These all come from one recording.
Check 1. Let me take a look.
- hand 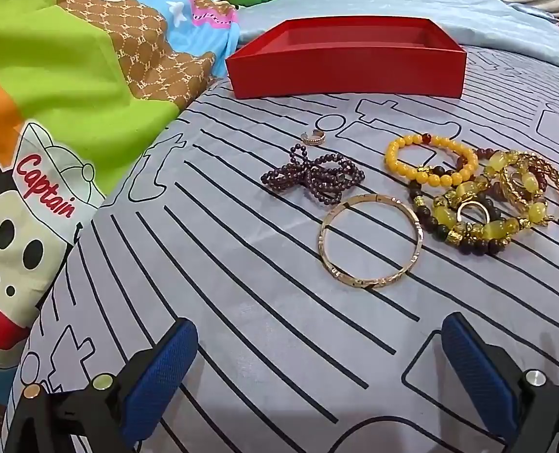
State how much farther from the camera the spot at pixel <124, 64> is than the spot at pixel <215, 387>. 184 mm.
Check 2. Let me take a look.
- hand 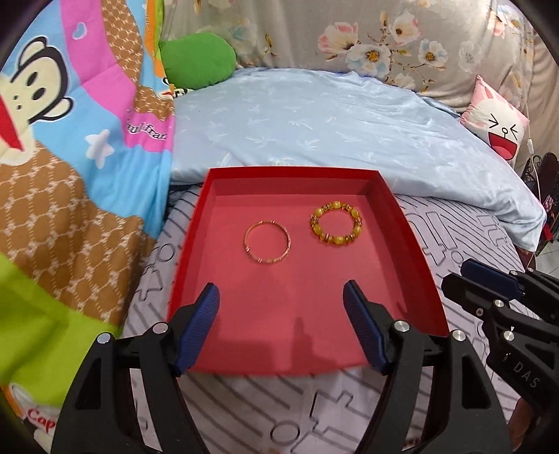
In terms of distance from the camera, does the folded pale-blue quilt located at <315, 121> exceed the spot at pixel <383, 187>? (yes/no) Yes.
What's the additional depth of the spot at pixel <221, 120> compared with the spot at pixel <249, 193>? 97 mm.
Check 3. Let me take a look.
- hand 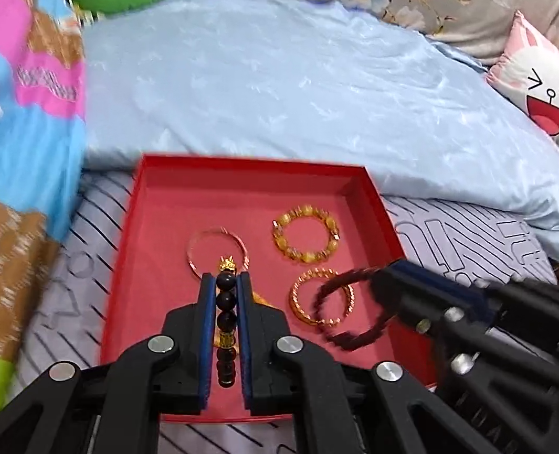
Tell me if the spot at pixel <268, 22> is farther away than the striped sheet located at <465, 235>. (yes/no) Yes.
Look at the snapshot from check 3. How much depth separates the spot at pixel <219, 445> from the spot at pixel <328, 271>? 112 mm.
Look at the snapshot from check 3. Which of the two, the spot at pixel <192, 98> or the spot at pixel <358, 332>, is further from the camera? The spot at pixel <192, 98>.
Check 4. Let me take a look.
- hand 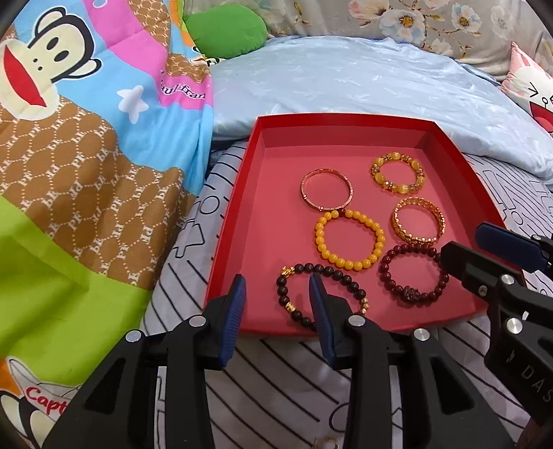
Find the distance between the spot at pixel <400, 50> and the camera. 567 mm.
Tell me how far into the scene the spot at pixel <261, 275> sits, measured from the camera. 179 mm.
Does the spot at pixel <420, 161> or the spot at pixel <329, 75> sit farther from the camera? The spot at pixel <329, 75>.
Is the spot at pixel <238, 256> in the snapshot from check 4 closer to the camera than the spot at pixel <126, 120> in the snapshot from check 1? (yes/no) Yes.
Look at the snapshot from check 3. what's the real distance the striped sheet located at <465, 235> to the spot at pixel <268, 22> 648 mm.
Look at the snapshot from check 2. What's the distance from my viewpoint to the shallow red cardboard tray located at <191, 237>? 206 mm.
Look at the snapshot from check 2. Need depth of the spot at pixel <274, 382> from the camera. 153 mm.
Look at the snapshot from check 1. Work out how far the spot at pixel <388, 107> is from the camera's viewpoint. 240 mm.
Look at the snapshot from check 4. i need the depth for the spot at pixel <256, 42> 630 mm.
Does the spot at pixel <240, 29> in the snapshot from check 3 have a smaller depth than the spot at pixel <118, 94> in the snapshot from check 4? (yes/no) No.
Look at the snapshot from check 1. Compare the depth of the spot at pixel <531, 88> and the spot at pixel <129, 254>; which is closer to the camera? The spot at pixel <129, 254>.
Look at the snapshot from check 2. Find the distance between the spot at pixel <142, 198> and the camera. 259 mm.
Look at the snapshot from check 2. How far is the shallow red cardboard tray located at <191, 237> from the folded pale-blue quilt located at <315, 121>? 346 mm.
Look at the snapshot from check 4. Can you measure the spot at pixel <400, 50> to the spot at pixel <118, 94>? 946 mm.
